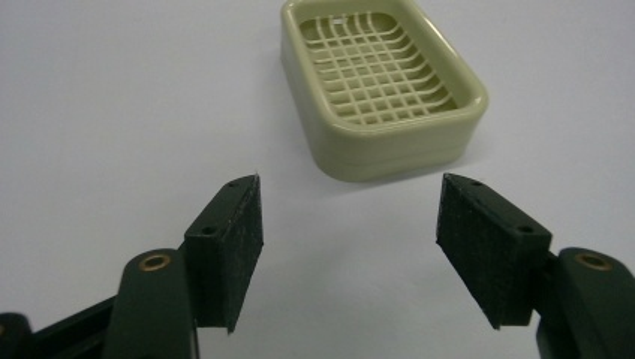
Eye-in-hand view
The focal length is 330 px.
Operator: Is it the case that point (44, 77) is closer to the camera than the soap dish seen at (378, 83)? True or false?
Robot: false
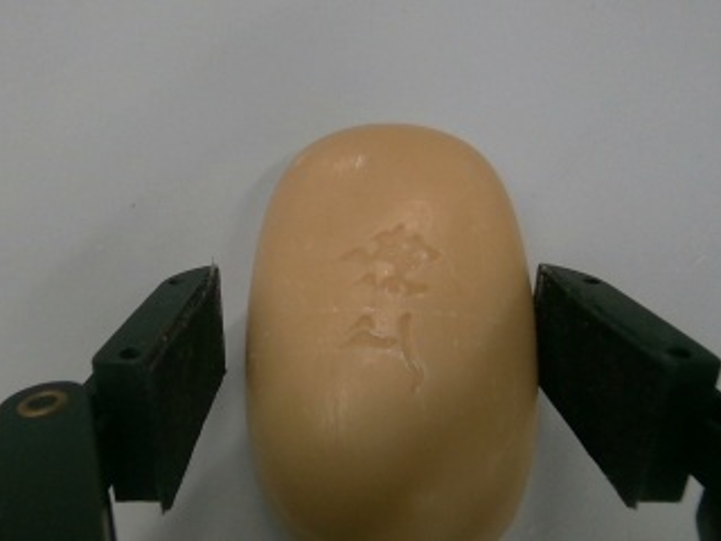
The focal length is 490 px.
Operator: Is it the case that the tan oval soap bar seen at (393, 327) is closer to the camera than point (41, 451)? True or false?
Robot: false
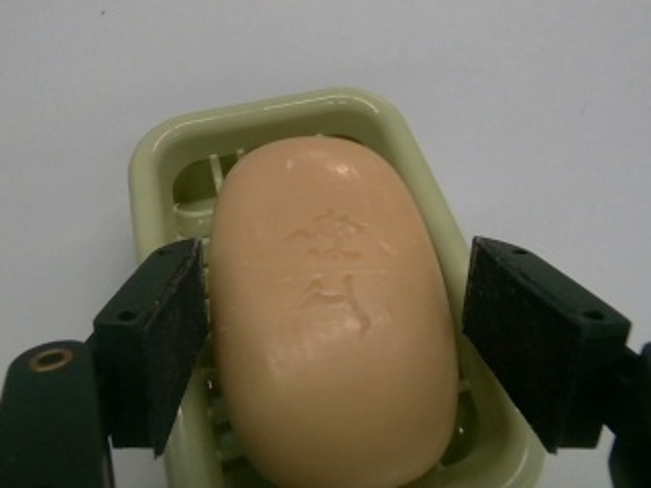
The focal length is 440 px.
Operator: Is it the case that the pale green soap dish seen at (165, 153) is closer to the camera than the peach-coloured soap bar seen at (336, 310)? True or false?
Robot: false
